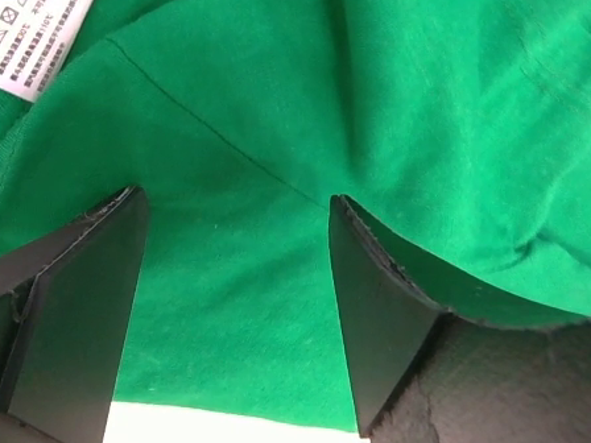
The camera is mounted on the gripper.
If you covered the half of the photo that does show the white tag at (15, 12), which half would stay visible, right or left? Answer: Right
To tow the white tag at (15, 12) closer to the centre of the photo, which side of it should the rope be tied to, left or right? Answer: Right
